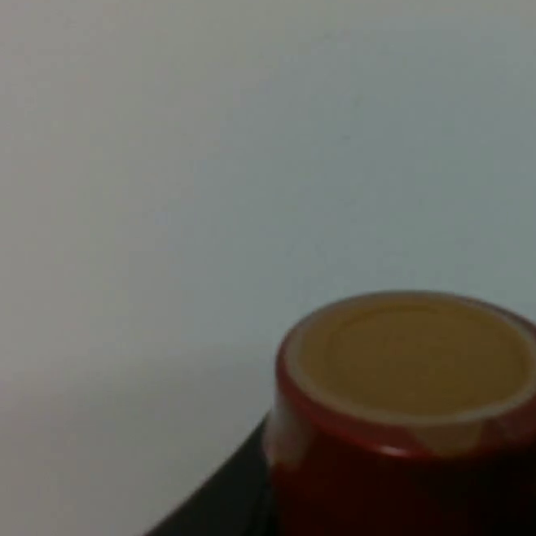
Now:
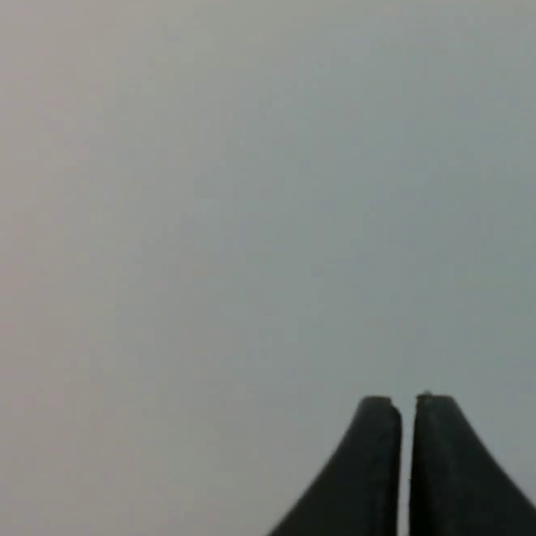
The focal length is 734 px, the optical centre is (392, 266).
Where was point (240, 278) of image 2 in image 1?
out of view
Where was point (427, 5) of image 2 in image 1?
out of view
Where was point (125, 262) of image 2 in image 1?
out of view
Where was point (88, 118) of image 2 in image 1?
out of view
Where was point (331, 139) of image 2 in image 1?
out of view
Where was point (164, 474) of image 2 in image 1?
out of view
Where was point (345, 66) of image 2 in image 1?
out of view
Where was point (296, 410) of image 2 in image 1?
out of view
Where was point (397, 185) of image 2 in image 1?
out of view
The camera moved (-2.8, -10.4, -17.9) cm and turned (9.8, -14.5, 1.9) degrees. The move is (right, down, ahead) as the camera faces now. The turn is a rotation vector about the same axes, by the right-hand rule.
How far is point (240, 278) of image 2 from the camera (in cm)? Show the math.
Match in image 1: out of view, so can't triangulate
Estimated depth ≈ 26.4 cm
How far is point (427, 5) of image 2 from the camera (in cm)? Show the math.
Match in image 1: out of view, so can't triangulate
Estimated depth ≈ 23.7 cm
